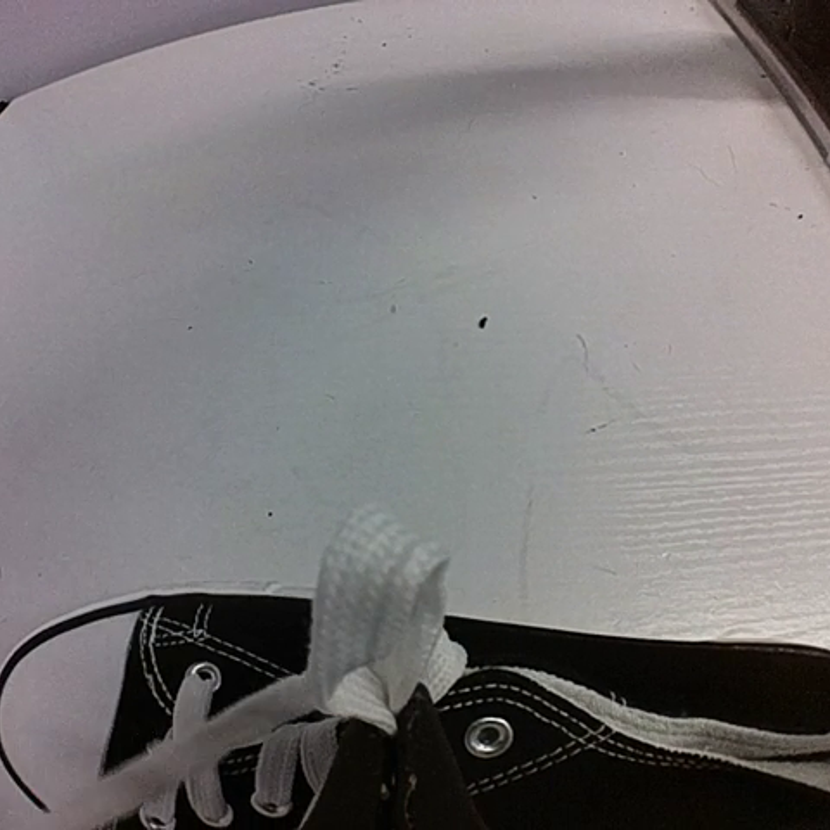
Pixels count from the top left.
tcp to the shoe located at (248, 727) along the approach axis, how far
The fingertips would draw even with the shoe located at (248, 727) after a forward move of 1.2cm.

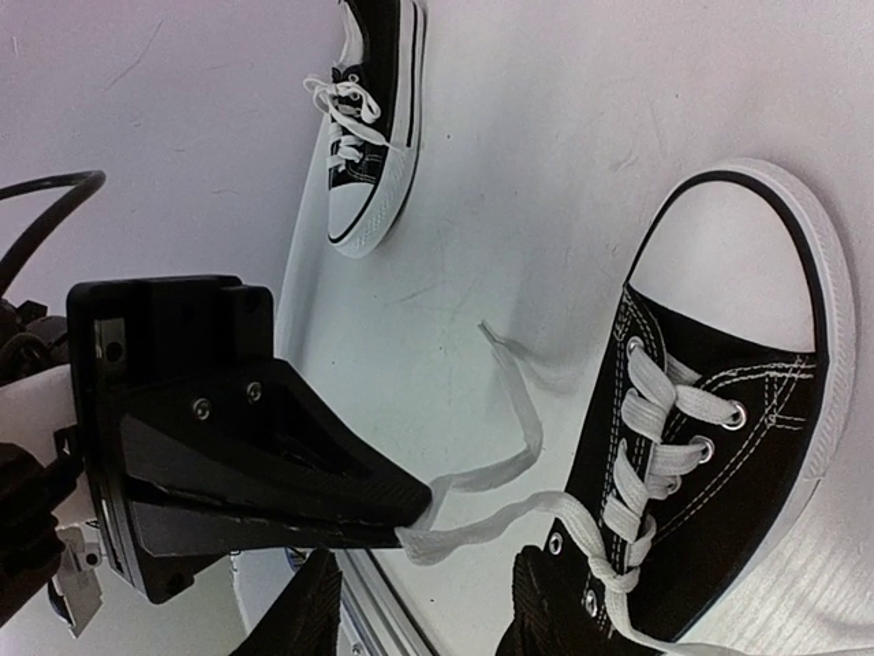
tcp to the shoe located at (372, 103) along the approach axis, how far
The fingertips would draw even with the shoe located at (372, 103) after a forward move of 33.1cm.

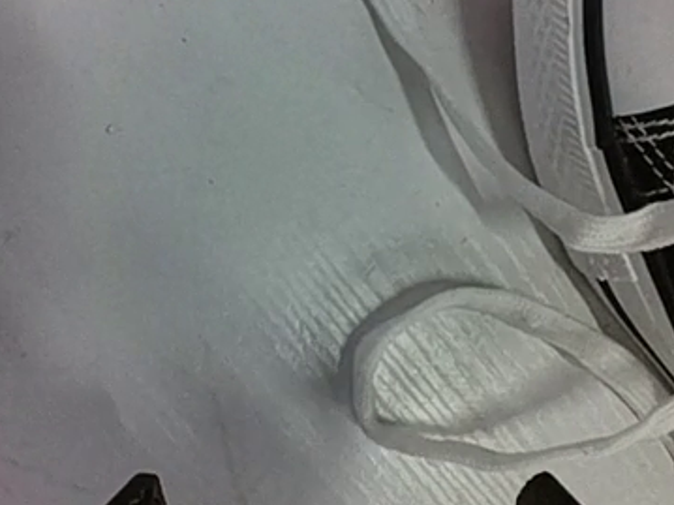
tcp to the shoe located at (669, 91) along the approach axis, how far
The fingertips would draw even with the shoe located at (669, 91) after a forward move of 5.7cm.

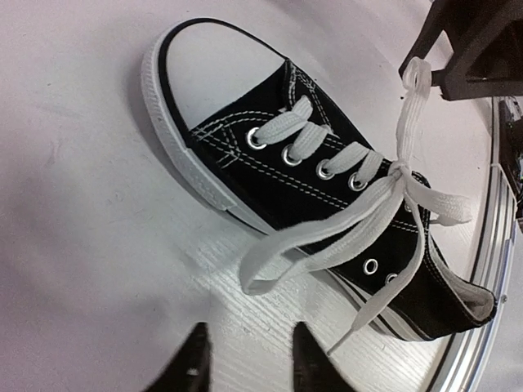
tcp to the shoe located at (248, 126) along the approach axis, how far
The fingertips would draw even with the shoe located at (248, 126) after a forward move of 5.0cm.

